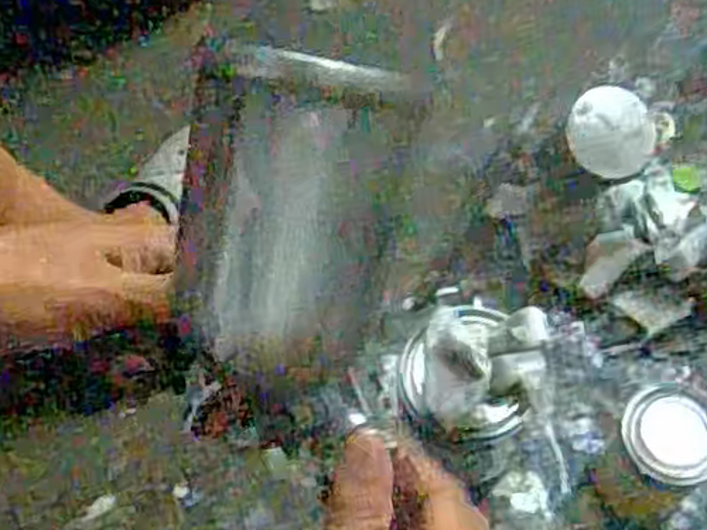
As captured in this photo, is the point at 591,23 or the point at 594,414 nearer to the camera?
the point at 594,414

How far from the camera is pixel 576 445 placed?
2.598 ft

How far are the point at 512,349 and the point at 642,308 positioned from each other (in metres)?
0.203

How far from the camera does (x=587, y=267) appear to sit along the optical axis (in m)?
0.833

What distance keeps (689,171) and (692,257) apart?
0.132 m

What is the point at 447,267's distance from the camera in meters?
0.868

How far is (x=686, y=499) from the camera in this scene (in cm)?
76.8

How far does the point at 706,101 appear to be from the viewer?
3.044 ft

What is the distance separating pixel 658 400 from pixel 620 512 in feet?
0.460

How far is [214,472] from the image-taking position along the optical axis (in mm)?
787

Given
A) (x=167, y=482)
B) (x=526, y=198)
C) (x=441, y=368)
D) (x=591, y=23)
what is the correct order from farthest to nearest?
(x=591, y=23)
(x=526, y=198)
(x=167, y=482)
(x=441, y=368)

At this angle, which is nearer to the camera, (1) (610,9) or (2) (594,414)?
(2) (594,414)

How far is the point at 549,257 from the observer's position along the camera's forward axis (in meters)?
0.853

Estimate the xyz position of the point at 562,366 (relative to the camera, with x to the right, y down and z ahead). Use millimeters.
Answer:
(183, 89, 822)

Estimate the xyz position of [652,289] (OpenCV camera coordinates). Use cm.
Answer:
(26.3, 2.1, 82.5)

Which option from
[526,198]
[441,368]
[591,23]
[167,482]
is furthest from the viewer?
[591,23]

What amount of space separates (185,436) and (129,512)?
76 mm

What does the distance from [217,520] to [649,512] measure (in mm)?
354

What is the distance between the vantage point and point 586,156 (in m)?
0.762

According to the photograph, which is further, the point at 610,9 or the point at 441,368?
the point at 610,9

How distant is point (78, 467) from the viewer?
780mm

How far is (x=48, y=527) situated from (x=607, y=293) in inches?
20.13

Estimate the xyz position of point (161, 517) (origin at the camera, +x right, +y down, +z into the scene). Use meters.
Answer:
(-0.157, 0.208, 0.776)
